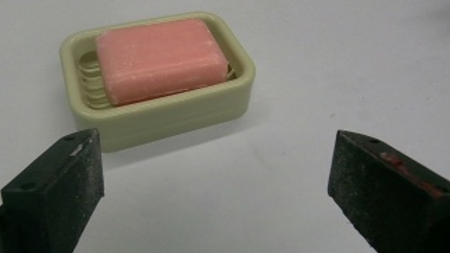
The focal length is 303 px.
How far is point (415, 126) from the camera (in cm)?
22.2
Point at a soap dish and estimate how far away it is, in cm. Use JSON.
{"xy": [171, 111], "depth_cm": 18.6}
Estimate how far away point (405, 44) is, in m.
0.281
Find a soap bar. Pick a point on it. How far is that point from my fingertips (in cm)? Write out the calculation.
Where the fingertips would meet: pixel (213, 149), depth ~ 11.4 cm
Soap bar: pixel (162, 60), depth ~ 18.2 cm
Forward = object depth - fingertip depth = 18.2 - 11.4 = 6.8 cm
Right of the fingertips ~ -2.5 cm
Down from the fingertips ~ -4.9 cm
Distance = sqrt(forward**2 + right**2 + down**2) = sqrt(6.8**2 + (-2.5)**2 + (-4.9)**2) = 8.7 cm
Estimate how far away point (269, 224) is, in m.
0.173
